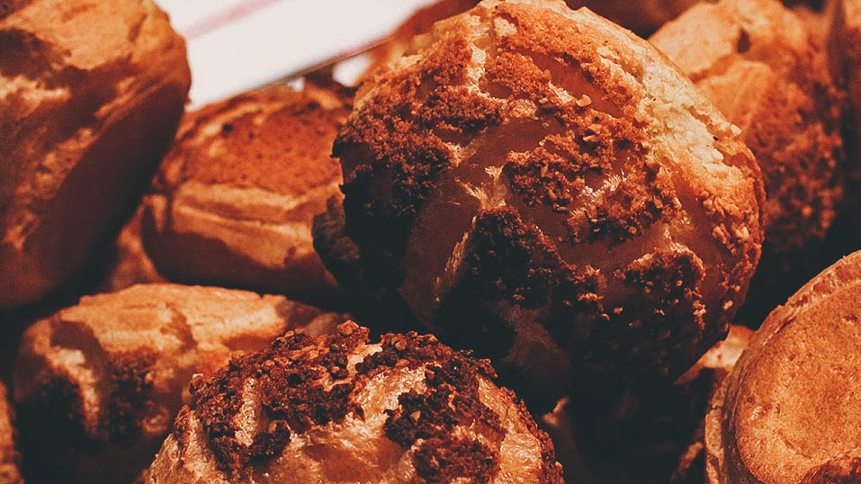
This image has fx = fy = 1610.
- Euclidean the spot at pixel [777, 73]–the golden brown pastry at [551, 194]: 3.0 inches
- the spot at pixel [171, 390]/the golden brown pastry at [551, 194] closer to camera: The golden brown pastry at [551, 194]
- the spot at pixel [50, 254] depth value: 12.3 inches
